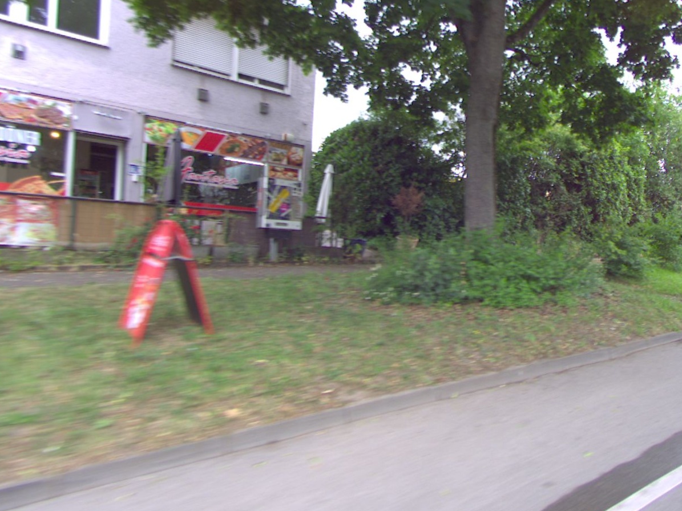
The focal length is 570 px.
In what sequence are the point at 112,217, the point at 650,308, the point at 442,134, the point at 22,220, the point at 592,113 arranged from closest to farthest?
the point at 650,308 → the point at 22,220 → the point at 112,217 → the point at 592,113 → the point at 442,134

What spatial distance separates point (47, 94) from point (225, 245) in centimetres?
552

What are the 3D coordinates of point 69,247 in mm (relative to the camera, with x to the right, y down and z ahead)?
(-4577, -152, 10167)

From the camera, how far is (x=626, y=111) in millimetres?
11734

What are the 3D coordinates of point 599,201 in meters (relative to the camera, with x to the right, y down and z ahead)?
(8.70, -1.76, 18.24)

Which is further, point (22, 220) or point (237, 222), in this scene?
point (237, 222)

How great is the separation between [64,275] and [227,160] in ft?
36.3

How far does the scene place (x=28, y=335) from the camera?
524 cm

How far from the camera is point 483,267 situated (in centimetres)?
802

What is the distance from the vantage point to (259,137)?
1626 cm

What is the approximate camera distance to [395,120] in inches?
629

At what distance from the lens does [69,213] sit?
10227 millimetres

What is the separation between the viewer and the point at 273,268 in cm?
1057

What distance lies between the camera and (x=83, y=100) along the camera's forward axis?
13476mm

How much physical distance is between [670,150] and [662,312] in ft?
53.4

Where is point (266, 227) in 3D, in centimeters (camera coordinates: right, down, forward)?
(-152, -56, 1200)

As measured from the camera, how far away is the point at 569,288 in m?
8.18

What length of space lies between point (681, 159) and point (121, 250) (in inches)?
822

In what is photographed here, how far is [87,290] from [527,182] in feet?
42.7

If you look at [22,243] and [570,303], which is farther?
[22,243]

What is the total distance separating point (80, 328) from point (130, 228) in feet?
17.6

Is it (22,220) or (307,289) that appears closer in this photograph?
(307,289)

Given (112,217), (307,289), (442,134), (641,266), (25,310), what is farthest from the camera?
(442,134)
